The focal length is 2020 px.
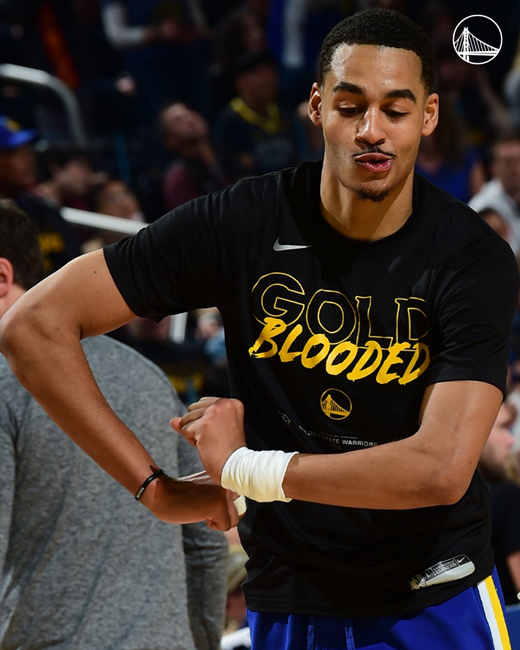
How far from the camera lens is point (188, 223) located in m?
4.27

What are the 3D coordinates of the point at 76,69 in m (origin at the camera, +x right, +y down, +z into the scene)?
(-1.73, -2.40, 18.95)

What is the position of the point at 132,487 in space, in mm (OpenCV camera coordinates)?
(-272, 347, 4309)

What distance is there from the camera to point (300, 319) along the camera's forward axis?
13.6 ft

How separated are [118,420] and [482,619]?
88 cm

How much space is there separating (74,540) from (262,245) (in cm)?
102

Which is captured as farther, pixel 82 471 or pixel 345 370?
pixel 82 471

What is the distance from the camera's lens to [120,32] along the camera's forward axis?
17844 mm

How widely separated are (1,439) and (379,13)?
1363mm

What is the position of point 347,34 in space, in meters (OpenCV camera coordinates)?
(0.18, -0.60, 4.19)

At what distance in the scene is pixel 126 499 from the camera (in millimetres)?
5059

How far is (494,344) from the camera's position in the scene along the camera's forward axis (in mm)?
3891

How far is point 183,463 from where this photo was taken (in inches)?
217

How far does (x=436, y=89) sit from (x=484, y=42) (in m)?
7.50

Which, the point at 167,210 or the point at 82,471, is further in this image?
the point at 167,210

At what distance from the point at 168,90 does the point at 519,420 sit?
6738 mm

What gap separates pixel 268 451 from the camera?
3957mm

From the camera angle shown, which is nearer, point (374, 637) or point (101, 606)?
point (374, 637)

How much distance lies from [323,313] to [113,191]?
11.2 meters

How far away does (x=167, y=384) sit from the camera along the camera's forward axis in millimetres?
5344

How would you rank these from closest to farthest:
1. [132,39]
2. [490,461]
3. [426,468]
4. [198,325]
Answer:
[426,468], [490,461], [198,325], [132,39]

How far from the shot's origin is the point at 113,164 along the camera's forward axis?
1794 centimetres

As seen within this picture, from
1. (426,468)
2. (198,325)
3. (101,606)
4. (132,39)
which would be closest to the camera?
(426,468)
